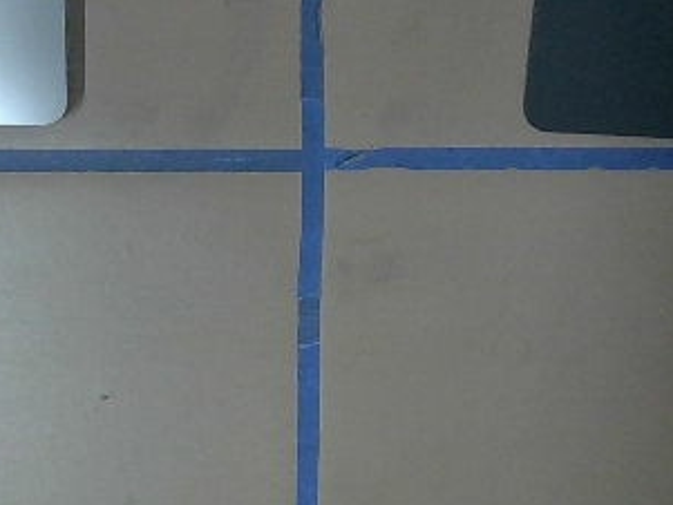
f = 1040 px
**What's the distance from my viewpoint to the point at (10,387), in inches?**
Depth: 18.4 inches.

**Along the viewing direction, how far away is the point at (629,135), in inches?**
Around 18.3 inches.

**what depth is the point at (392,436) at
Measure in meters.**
0.485 meters or so.

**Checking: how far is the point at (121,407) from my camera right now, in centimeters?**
47.3 centimeters from the camera.

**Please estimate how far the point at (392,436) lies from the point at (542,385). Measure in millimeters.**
Around 72 millimeters.

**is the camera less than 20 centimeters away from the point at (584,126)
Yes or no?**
no

